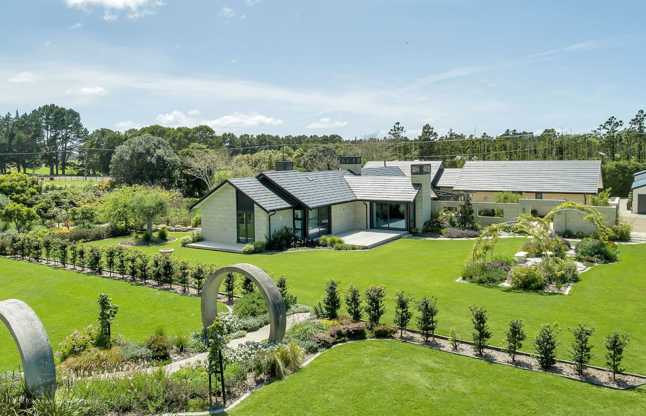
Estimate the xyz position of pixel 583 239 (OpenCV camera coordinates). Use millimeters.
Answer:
(12905, 1564, 21609)

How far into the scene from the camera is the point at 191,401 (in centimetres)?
757

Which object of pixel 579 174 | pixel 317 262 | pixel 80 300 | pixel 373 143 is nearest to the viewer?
pixel 80 300

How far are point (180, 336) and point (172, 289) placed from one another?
5.45 meters

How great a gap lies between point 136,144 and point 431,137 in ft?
132

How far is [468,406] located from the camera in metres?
7.49

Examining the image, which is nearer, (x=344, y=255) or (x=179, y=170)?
(x=344, y=255)

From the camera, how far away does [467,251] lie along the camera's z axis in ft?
69.6

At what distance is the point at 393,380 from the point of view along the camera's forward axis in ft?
27.7

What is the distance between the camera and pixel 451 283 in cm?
1570

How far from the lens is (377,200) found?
27438 millimetres

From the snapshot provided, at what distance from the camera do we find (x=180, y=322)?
12.2 meters

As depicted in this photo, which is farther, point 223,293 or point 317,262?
point 317,262

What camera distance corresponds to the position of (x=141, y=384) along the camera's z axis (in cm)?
770

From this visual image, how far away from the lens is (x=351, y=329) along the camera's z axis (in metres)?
10.8

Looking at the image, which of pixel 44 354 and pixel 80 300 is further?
pixel 80 300

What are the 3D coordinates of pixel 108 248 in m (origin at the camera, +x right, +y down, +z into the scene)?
(-9.10, 1.70, 18.48)

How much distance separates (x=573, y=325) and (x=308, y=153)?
165 ft

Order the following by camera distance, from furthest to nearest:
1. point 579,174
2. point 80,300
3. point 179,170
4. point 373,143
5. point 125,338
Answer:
point 373,143 → point 179,170 → point 579,174 → point 80,300 → point 125,338

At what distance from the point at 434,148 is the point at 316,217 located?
125ft

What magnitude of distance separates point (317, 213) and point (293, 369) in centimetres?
1689

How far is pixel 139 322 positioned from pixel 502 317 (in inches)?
398

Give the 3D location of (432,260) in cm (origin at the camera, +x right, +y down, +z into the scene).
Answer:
(489, 234, 1947)
